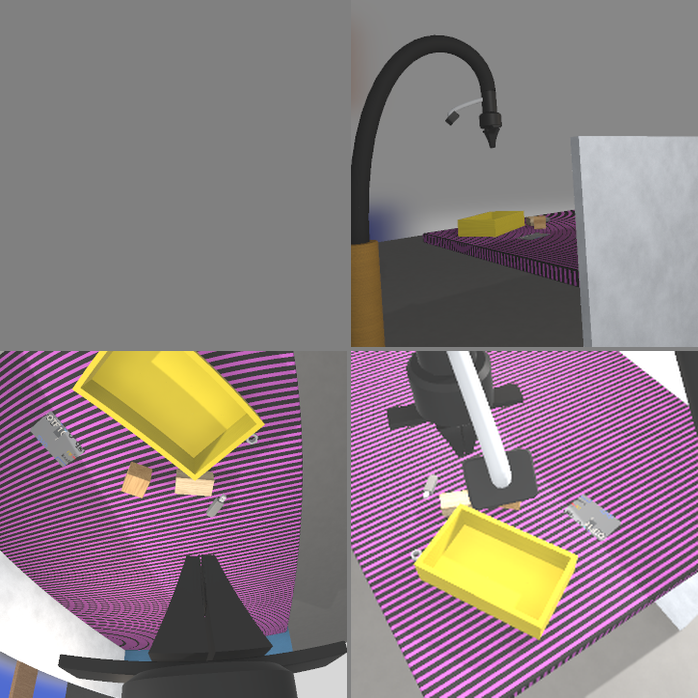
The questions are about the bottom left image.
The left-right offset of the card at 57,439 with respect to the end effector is 19.6 centimetres left.
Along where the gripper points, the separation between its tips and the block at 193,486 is 23.4 centimetres.
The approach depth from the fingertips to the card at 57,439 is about 26.1 centimetres.
